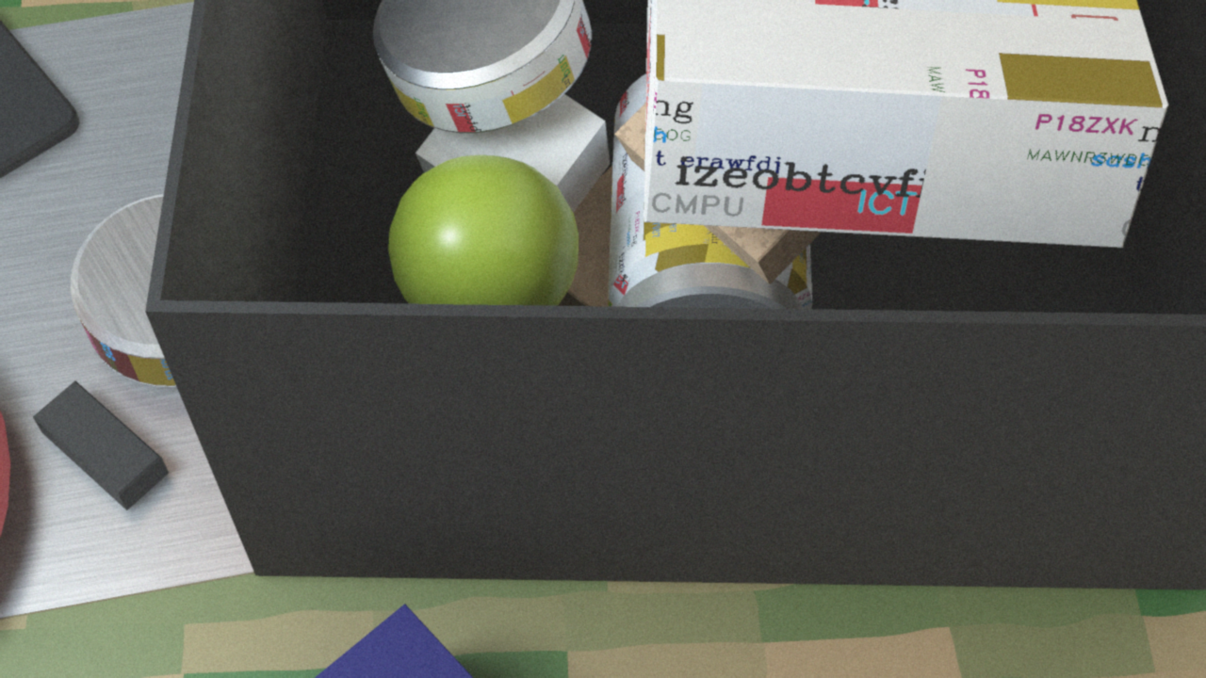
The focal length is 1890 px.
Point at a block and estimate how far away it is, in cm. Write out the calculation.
Location: (101, 444)
Endpoints: (53, 400), (149, 489)
Size in the image = √((149 − 53)² + (489 − 400)²) = 131 px
Real size ≈ 5.8 cm
Distance from the camera = focal length × real size / size in the image = 1890 × 5.8 / 131 = 83.7 cm
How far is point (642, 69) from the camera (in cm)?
92.6
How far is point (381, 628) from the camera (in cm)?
72.4
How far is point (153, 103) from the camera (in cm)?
91.9
